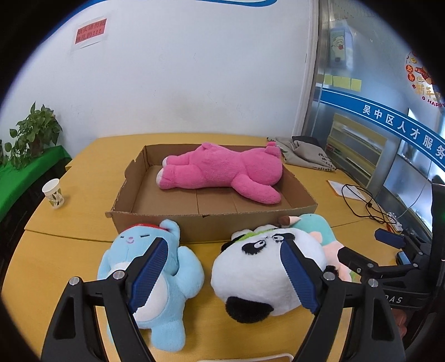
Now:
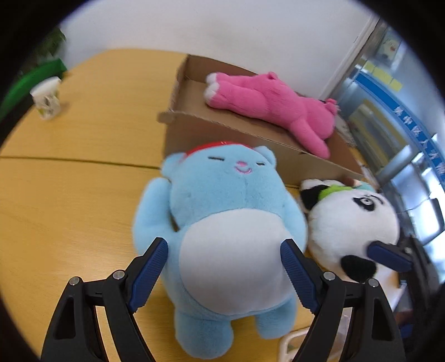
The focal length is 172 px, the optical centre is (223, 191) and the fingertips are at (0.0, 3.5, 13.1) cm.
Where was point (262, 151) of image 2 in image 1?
[163, 224]
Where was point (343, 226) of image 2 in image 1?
[225, 272]
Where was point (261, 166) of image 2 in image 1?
[145, 237]
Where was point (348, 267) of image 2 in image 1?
[230, 307]
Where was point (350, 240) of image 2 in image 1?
[230, 283]
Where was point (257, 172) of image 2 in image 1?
[138, 242]
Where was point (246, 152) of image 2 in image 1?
[141, 230]
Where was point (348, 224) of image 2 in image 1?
[229, 269]
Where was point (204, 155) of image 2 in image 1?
[120, 235]
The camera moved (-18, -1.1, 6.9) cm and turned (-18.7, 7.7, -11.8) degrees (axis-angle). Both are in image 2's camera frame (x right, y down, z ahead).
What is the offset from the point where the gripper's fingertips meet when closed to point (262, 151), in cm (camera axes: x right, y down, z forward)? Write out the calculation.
Same point in image 1: (163, 224)
Lens distortion: small
Corrected for the turn = (163, 224) rotated by (18.7, -7.7, 11.8) degrees = (135, 152)
Shift in x = 135 - 262 = -127 px
Pixels from centre = 135 - 223 = -88 px
Depth = (focal length · move right - pixels from centre · move ahead) / shift = (172 · (-18) - (-88) · 6.9) / (-127) = (-3096 - (-607.2)) / (-127) = -2488.8 / (-127) = 19.6 cm
Right of the camera ≈ 4.6 cm
Down from the camera ≈ -4.8 cm
From the fingertips = (right, down, depth) - fingertips = (4.6, -4.8, 19.6) - (0.0, 3.5, 13.1) = (4.6, -8.3, 6.5) cm
Would closing now pinch that exact spot? no
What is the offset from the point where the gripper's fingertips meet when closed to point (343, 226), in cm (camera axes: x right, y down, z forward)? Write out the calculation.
Same point in image 1: (225, 272)
Lens distortion: too large to triangulate
Estimated depth ≈ 16.2 cm
Right of the camera ≈ 14.0 cm
Down from the camera ≈ 4.1 cm
From the fingertips = (right, down, depth) - fingertips = (14.0, 4.1, 16.2) - (0.0, 3.5, 13.1) = (14.0, 0.6, 3.1) cm
Would closing now pinch that exact spot? no
